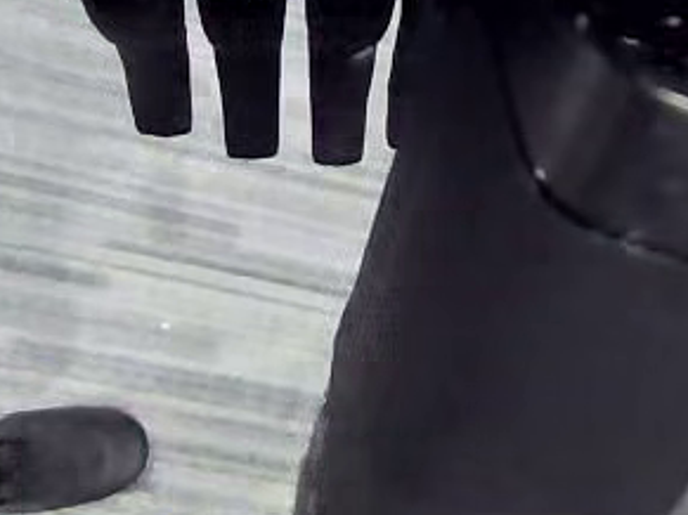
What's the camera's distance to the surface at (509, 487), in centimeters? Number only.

8.0

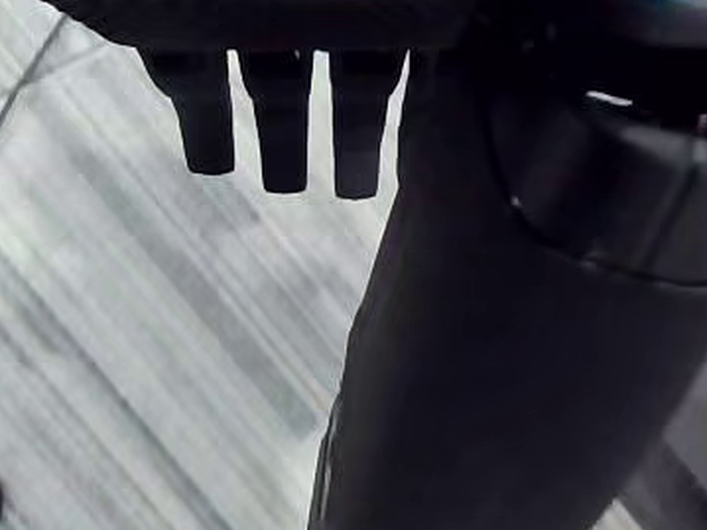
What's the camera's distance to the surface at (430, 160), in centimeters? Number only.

6.9

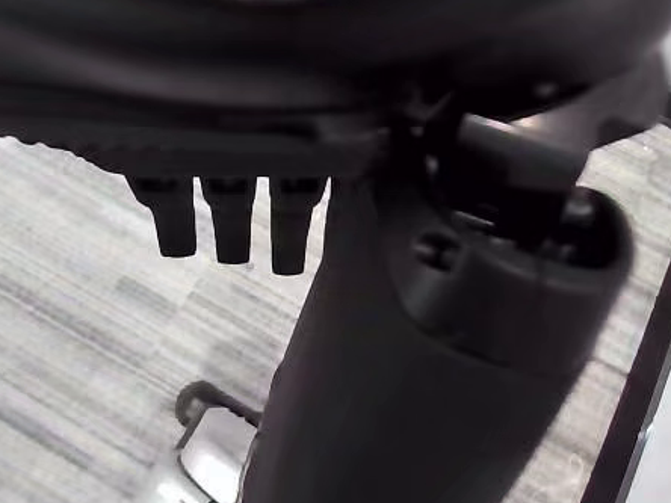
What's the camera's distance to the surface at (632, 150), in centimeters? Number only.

78.5

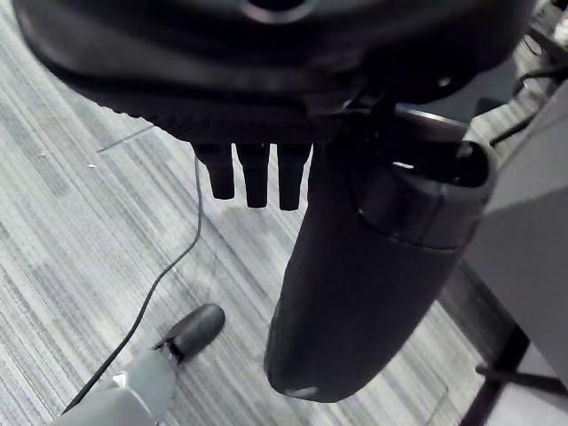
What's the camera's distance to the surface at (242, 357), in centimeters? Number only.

59.5

